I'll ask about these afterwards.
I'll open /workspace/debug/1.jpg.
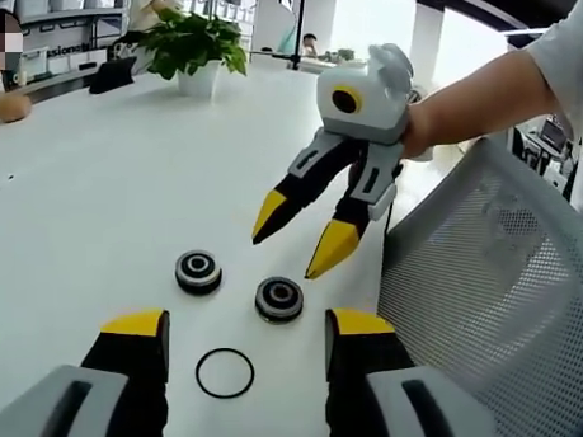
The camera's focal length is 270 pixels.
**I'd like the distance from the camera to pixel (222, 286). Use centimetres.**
About 24.3 cm.

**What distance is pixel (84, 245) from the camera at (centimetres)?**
About 23.3 cm.

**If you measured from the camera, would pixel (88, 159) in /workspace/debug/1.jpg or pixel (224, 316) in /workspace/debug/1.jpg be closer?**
Pixel (224, 316) in /workspace/debug/1.jpg.

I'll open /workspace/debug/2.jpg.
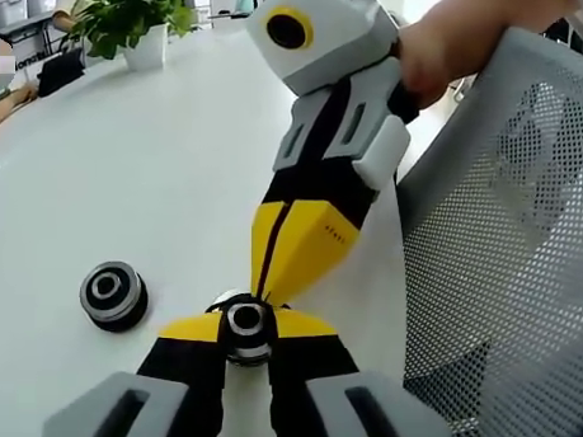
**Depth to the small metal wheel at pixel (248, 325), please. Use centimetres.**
About 12.8 cm.

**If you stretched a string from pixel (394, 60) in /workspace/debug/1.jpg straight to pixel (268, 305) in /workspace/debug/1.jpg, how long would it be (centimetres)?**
About 22.1 cm.

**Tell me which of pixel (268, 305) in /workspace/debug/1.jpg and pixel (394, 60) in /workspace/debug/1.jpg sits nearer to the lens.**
Pixel (394, 60) in /workspace/debug/1.jpg.

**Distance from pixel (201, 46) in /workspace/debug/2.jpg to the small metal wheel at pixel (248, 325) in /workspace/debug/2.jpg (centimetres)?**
About 104.0 cm.

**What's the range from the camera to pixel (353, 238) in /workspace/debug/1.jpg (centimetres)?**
About 19.1 cm.

